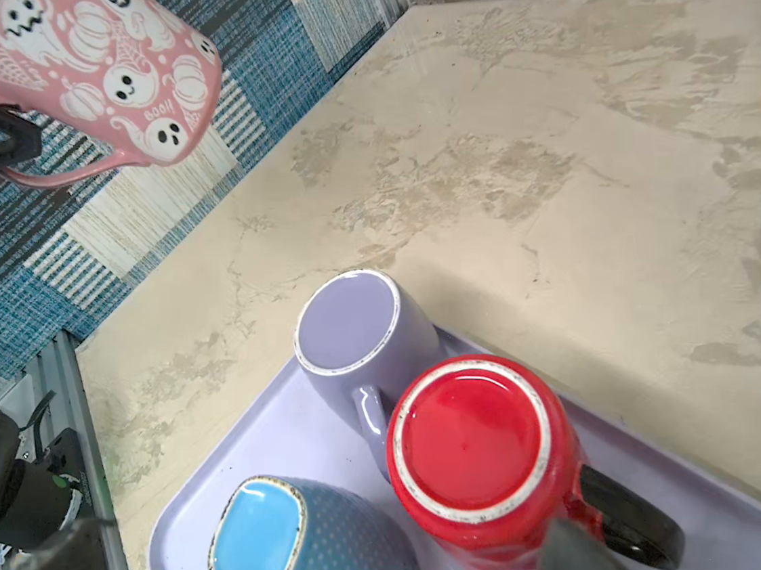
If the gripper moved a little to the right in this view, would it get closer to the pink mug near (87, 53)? no
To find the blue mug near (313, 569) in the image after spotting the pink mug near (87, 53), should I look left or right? right
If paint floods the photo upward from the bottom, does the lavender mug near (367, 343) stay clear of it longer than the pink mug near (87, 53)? no
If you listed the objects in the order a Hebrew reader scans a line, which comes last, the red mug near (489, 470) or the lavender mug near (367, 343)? the lavender mug
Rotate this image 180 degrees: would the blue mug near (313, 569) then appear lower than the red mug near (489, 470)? no
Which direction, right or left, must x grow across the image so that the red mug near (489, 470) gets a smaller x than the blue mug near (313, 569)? left
